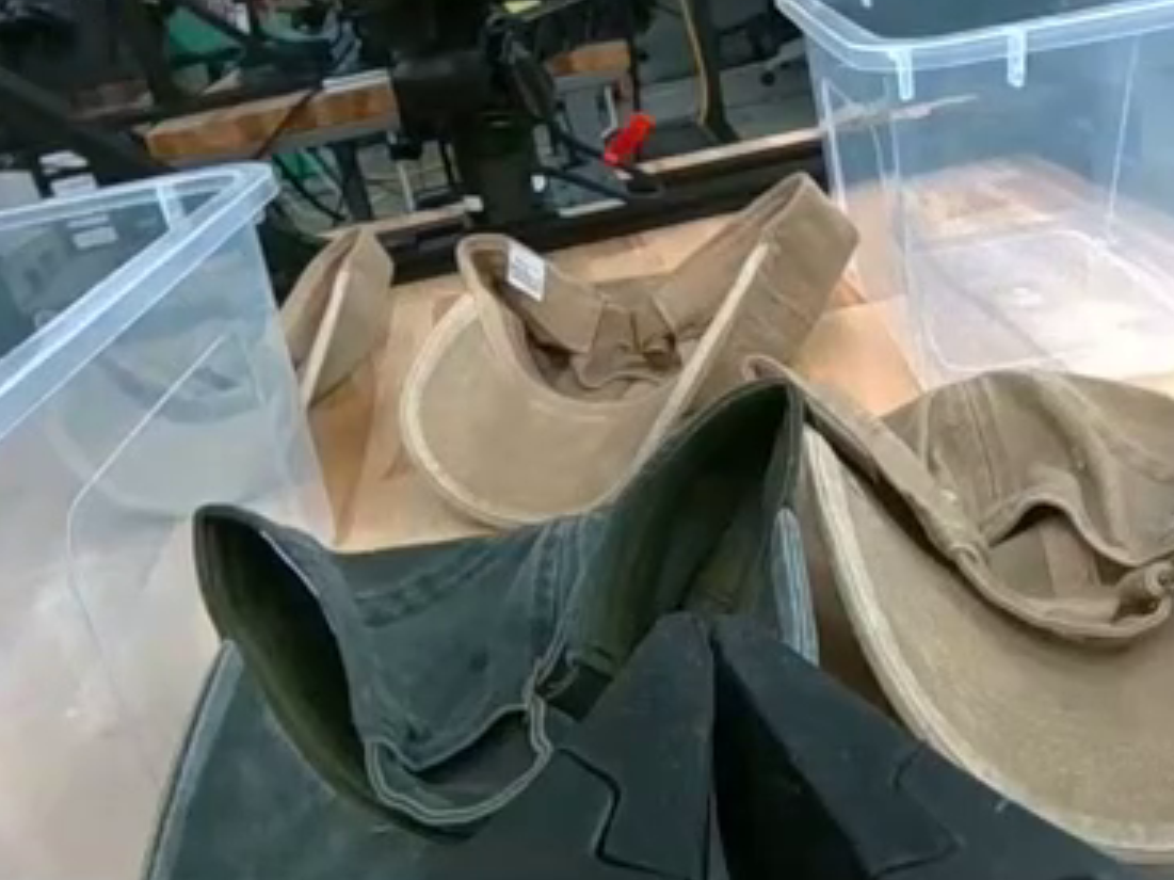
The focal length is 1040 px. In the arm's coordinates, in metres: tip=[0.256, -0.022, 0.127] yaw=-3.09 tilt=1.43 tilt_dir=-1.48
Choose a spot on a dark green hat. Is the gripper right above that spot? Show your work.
Dark green hat: pixel (475, 692)
Going straight down, the gripper lands: below the image
Offset right in the image: about -0.088 m
Offset up in the image: about 0.169 m
Image right, in the arm's axes = (cos(yaw), sin(yaw)) = (cos(-3.09), sin(-3.09)) = (-0.999, -0.052)
Image up, in the arm's axes = (-sin(yaw), cos(yaw)) = (0.052, -0.999)
Move = offset right * image right + offset up * image up = -0.088 * (-0.999, -0.052) + 0.169 * (0.052, -0.999) = (0.097, -0.164) m
New position = tip + move = (0.256, -0.022) + (0.097, -0.164) = (0.353, -0.186) m
Length of the move = sqrt(0.097^2 + (-0.164)^2) = 0.191 m
Lined up (within 0.02 m)? 0.191 >= 0.02, so no
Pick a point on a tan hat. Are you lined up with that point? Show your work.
Tan hat: pixel (1140, 612)
Going straight down, the gripper lands: below the image
Offset right in the image: about 0.108 m
Offset up in the image: about 0.155 m
Image right, in the arm's axes = (cos(yaw), sin(yaw)) = (cos(-3.09), sin(-3.09)) = (-0.999, -0.052)
Image up, in the arm's axes = (-sin(yaw), cos(yaw)) = (0.052, -0.999)
Move = offset right * image right + offset up * image up = 0.108 * (-0.999, -0.052) + 0.155 * (0.052, -0.999) = (-0.100, -0.160) m
New position = tip + move = (0.256, -0.022) + (-0.100, -0.160) = (0.156, -0.182) m
Length of the move = sqrt((-0.100)^2 + (-0.160)^2) = 0.189 m
Lined up (within 0.02 m)? 0.189 >= 0.02, so no
